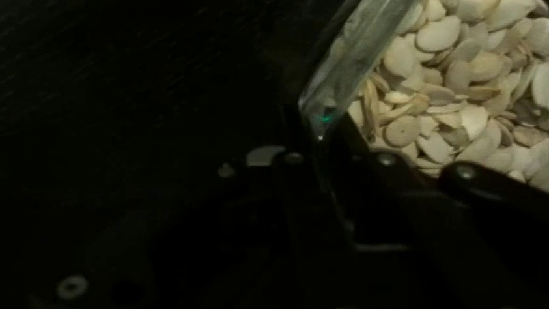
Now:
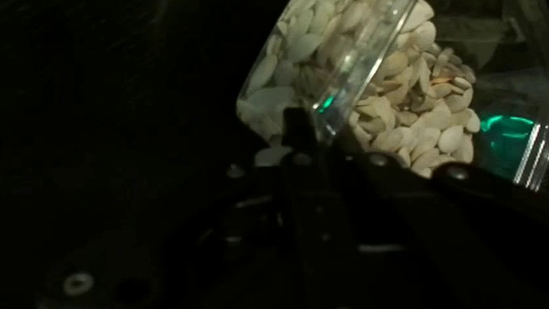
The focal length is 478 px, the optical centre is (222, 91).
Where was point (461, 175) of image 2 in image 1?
on the gripper
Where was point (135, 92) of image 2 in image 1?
[181, 94]
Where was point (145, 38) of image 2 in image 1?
[192, 30]
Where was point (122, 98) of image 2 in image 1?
[167, 102]
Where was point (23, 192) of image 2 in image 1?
[61, 202]
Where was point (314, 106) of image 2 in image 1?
moved
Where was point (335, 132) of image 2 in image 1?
on the gripper
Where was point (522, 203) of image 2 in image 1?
on the gripper
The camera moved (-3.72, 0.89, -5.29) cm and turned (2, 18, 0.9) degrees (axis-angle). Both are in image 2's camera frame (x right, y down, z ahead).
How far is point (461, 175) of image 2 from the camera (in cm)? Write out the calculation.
Match in image 1: it moves with the camera, so can't triangulate
Estimated depth ≈ 11.8 cm
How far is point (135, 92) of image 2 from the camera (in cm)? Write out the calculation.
Match in image 1: (181, 94)
Lens distortion: small
Corrected for the turn = (181, 94) rotated by (-2, -18, -0.9) degrees = (20, 114)
Shift in x = 20 - 135 = -115 px
Pixels from centre = 20 - 222 = -202 px
Depth = (focal length × move right - pixels from centre × move ahead) / shift = (478 × (-3.72) - (-202) × (-5.29)) / (-115) = (-1778.16 - 1068.58) / (-115) = -2846.74 / (-115) = 24.8 cm
